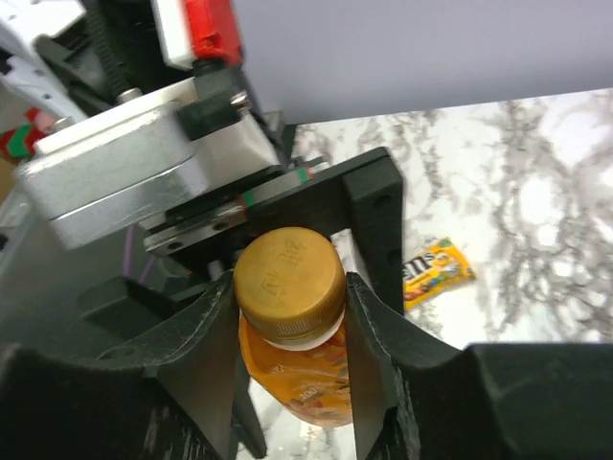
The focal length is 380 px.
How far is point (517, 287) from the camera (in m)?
0.431
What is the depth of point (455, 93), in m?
0.627
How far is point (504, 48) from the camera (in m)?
0.556
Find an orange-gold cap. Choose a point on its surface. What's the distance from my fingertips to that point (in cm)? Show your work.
Where the fingertips would meet: pixel (293, 281), depth ≈ 14.9 cm
Orange-gold cap: pixel (288, 273), depth ≈ 12.9 cm
Forward = object depth − fingertip depth = 12.9 − 14.9 = -2.0 cm
Right of the fingertips ≈ -0.1 cm
Down from the fingertips ≈ -0.5 cm
Straight-line distance = √(forward² + right² + down²) = √((-2.0)² + (-0.1)² + (-0.5)²) = 2.1 cm
